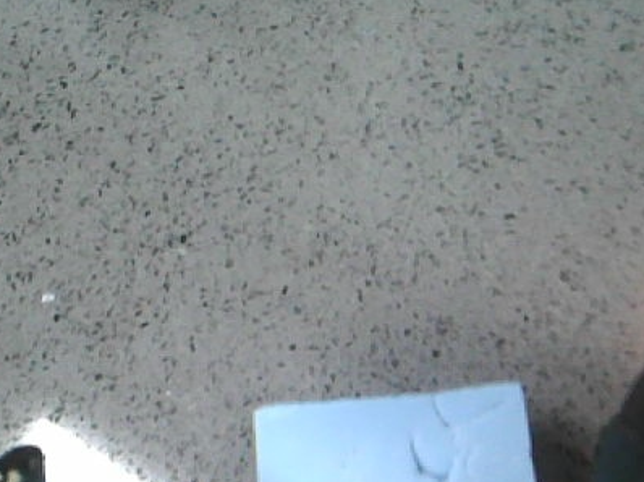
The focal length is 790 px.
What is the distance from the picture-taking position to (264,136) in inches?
10.47

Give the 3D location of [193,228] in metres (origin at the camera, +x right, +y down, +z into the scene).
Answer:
(-0.041, -0.004, 0.256)

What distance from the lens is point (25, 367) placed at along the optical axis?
245 mm

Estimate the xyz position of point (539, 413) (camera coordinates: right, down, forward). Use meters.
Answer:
(0.062, 0.049, 0.226)

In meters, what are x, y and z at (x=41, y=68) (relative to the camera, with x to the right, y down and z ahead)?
(-0.099, -0.061, 0.284)

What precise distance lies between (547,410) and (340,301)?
68 millimetres

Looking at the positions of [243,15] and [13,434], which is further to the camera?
[243,15]

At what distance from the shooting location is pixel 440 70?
0.268m

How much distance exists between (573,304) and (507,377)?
3.0 centimetres

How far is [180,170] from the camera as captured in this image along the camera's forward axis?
0.867ft

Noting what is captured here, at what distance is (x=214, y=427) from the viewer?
0.763 feet

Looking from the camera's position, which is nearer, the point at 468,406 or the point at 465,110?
the point at 468,406

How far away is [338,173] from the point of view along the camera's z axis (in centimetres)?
25.8

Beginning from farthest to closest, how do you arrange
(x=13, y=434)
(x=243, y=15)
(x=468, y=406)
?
(x=243, y=15), (x=13, y=434), (x=468, y=406)

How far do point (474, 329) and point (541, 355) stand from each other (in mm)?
20

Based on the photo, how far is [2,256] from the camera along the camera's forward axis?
25.9cm

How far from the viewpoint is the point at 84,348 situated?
0.245 m

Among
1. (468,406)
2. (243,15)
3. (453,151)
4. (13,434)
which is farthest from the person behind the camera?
(243,15)

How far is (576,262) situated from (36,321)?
16.8 cm

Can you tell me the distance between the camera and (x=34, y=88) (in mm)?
281

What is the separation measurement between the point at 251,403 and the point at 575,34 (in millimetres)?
159

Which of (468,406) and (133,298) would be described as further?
(133,298)

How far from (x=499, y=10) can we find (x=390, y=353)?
0.404ft
